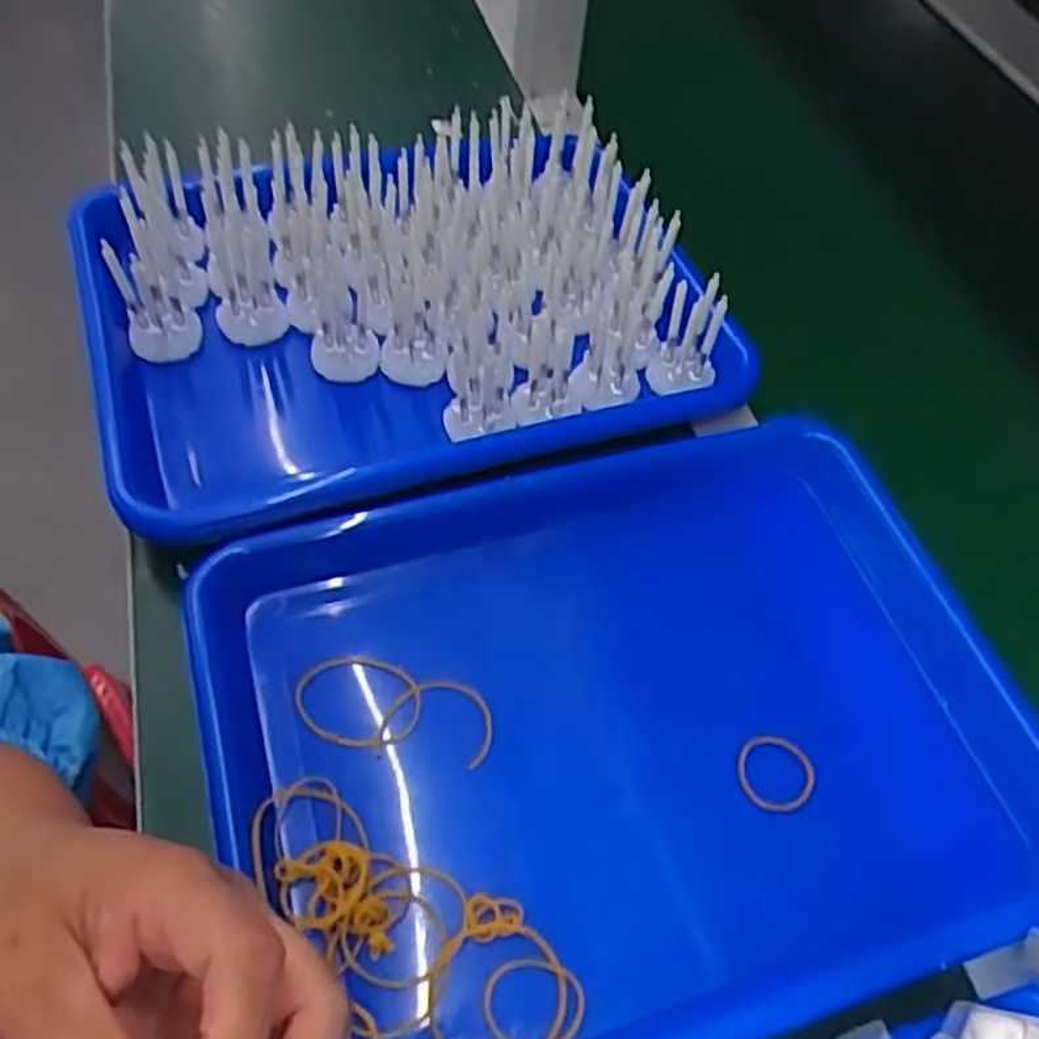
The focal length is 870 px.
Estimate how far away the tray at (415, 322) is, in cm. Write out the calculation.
Edge pixels: (99, 439), (718, 278)
Real size ~ 34.9 cm
Size in pixels = sqrt((718 - 99)**2 + (439 - 278)**2) = 640 px
Depth = focal length * real size / size in pixels = 870 * 34.9 / 640 = 47.4 cm
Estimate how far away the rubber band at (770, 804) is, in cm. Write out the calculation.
Edge pixels: (736, 774), (815, 774)
Real size ~ 3.4 cm
Size in pixels = 815 - 736 = 79 px
Depth = focal length * real size / size in pixels = 870 * 3.4 / 79 = 37.4 cm
